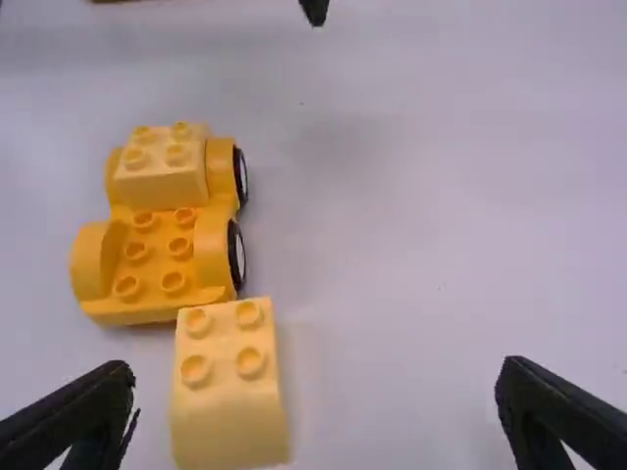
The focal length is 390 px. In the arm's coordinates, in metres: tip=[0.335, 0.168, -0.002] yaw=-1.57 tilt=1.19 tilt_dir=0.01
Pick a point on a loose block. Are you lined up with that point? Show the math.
Loose block: pixel (230, 401)
Spot straight below the gripper: (320, 429)
Offset right in the image ≈ -0.026 m
Offset up in the image ≈ 0.003 m
Image right, in the arm's axes = (cos(yaw), sin(yaw)) = (cos(-1.57), sin(-1.57)) = (0.001, -1.000)
Image up, in the arm's axes = (-sin(yaw), cos(yaw)) = (1.000, 0.001)
Move = offset right × image right + offset up × image up = -0.026 × (0.001, -1.000) + 0.003 × (1.000, 0.001) = (0.003, 0.026) m
New position = tip + move = (0.335, 0.168) + (0.003, 0.026) = (0.338, 0.194) m
Distance to move = √(0.003² + 0.026²) = 0.026 m
Lined up (within 0.02 m)? 0.026 ≥ 0.02, so no
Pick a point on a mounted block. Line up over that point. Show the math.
Mounted block: pixel (162, 178)
Spot straight below the gripper: (320, 429)
Offset right in the image ≈ -0.061 m
Offset up in the image ≈ 0.082 m
Image right, in the arm's axes = (cos(yaw), sin(yaw)) = (cos(-1.57), sin(-1.57)) = (0.001, -1.000)
Image up, in the arm's axes = (-sin(yaw), cos(yaw)) = (1.000, 0.001)
Move = offset right × image right + offset up × image up = -0.061 × (0.001, -1.000) + 0.082 × (1.000, 0.001) = (0.082, 0.061) m
New position = tip + move = (0.335, 0.168) + (0.082, 0.061) = (0.417, 0.229) m
Distance to move = √(0.082² + 0.061²) = 0.102 m
Lined up already (within 0.02 m)? 0.102 ≥ 0.02, so no
